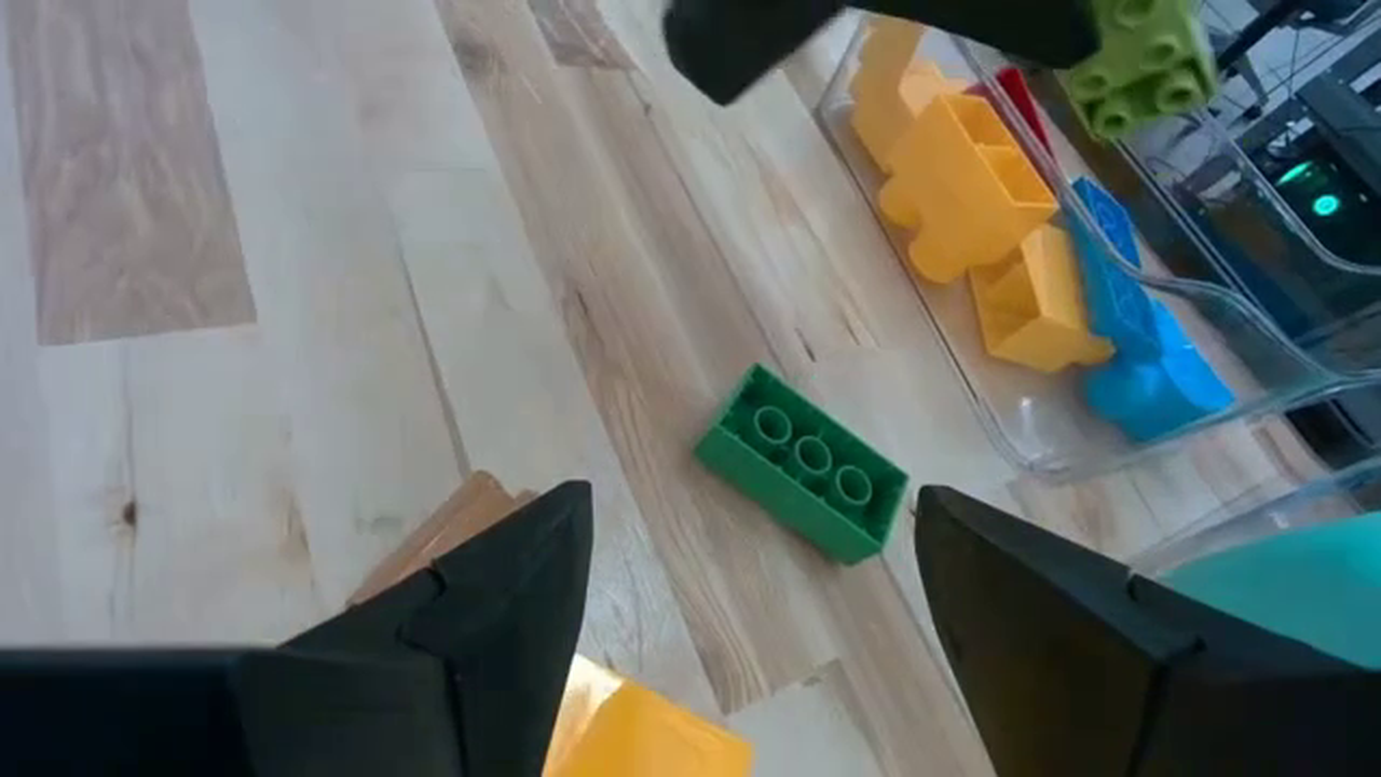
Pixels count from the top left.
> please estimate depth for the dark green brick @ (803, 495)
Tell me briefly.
From where the picture was taken, the dark green brick @ (803, 495) is about 21.4 cm away.
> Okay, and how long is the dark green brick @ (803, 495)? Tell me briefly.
Physically, the dark green brick @ (803, 495) is about 6.5 cm in length.
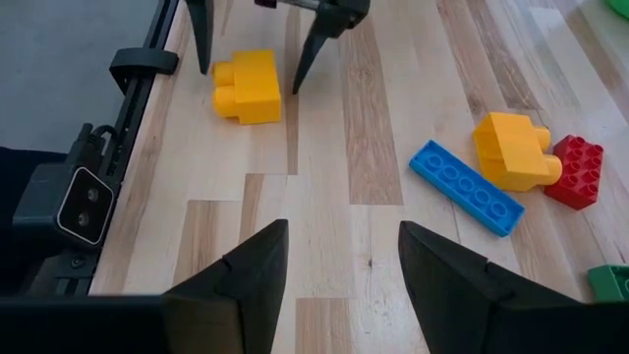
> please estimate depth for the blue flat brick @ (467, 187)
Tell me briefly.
From where the picture was taken, the blue flat brick @ (467, 187) is about 27.3 cm away.
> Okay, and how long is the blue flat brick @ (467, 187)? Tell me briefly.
Physically, the blue flat brick @ (467, 187) is about 9.9 cm in length.
